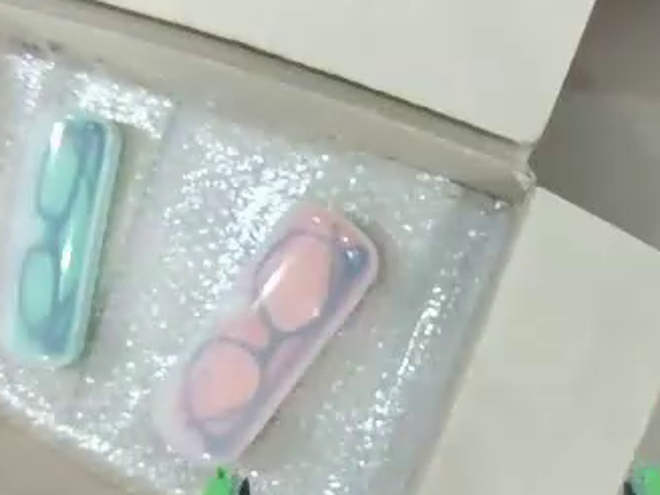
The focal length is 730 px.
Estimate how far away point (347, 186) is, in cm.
41.5
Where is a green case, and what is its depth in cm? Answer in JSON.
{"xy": [59, 238], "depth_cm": 43.4}
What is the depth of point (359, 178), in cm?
41.4
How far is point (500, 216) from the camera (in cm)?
40.4
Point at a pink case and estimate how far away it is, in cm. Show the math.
Location: (268, 337)
Opposite edges: (233, 313), (308, 365)
Span in pixels = sqrt((308 - 233)^2 + (365 - 313)^2) = 91 px
Actual span: about 5.5 cm
Distance from the camera = focal length * actual span / span in pixels = 730 * 5.5 / 91 = 44.1 cm
